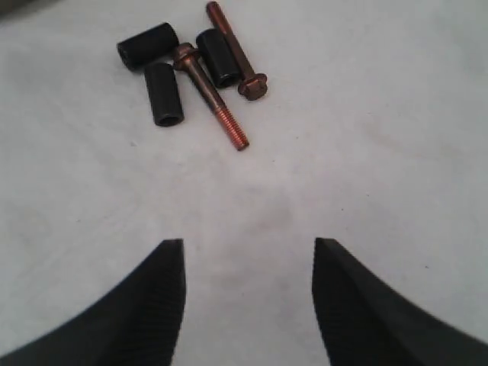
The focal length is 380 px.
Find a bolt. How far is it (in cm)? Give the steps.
Location: (187, 56)
Endpoints: (179, 46), (237, 149)
Apparent size = sqrt((237 - 179)^2 + (149 - 46)^2) = 118 px
Physical size: about 7.7 cm
Depth = focal length * physical size / apparent size = 380 * 7.7 / 118 = 24.8 cm
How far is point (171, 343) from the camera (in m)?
0.102
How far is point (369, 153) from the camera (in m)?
0.272
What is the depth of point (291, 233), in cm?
24.0
